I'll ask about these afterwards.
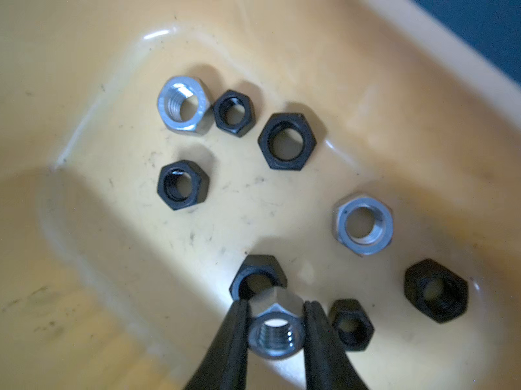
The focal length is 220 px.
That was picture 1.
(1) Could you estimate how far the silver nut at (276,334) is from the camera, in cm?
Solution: 8.6 centimeters
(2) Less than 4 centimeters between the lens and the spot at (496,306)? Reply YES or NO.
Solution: NO
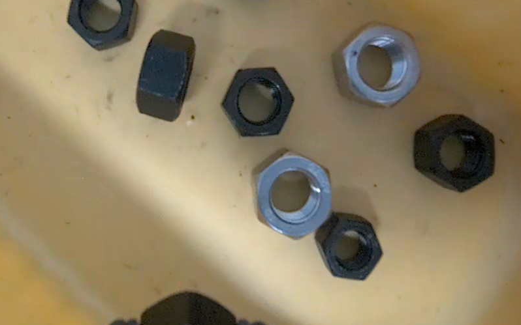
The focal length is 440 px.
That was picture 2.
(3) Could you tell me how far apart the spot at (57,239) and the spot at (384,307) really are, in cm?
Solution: 11.3 centimeters
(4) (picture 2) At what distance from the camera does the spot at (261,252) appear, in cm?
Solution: 15.9 centimeters
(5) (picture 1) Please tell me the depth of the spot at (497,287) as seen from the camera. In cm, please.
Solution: 9.1 centimeters
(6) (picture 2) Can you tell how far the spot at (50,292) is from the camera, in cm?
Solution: 13.8 centimeters
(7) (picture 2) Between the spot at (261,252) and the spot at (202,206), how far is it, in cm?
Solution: 2.5 centimeters
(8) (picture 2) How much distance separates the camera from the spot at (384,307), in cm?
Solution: 16.8 centimeters
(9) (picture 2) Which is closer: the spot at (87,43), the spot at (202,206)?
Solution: the spot at (87,43)
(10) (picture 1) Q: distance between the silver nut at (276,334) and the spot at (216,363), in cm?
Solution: 2.9 centimeters
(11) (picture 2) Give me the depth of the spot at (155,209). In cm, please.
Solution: 15.1 centimeters
